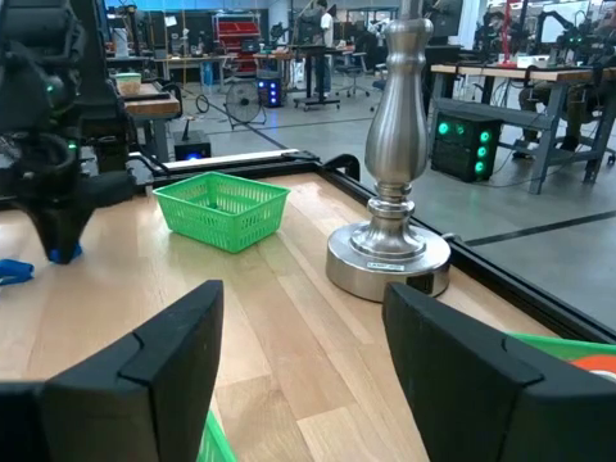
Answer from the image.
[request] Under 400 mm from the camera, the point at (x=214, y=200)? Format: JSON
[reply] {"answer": false}
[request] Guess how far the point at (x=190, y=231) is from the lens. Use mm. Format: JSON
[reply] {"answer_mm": 521}
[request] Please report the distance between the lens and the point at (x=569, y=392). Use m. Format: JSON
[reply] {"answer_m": 0.06}
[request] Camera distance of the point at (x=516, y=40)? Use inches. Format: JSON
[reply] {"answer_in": 121}
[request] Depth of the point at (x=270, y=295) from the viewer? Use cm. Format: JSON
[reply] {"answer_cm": 41}
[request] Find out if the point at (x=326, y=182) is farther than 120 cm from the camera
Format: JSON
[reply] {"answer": false}
